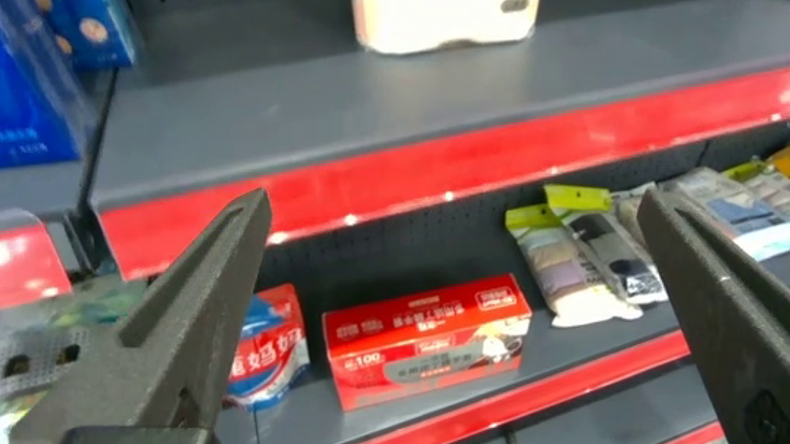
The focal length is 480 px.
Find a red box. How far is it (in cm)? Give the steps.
Location: (414, 343)
Edge pixels: (330, 363), (528, 320)
Apparent span = √((528 − 330)² + (363 − 320)²) = 203 px
Actual span ≈ 23.0 cm
Depth = focal length × actual span ÷ apparent span = 480 × 23.0 ÷ 203 = 54.4 cm
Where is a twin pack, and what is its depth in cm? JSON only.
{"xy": [269, 362], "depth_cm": 55.3}
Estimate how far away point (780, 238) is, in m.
0.75
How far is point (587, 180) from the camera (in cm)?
82.6
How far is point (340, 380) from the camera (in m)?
0.54
